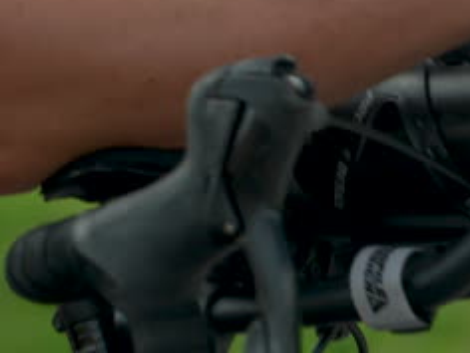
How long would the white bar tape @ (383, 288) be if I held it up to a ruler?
0.04 m
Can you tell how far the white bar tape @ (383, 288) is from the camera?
1.33 m
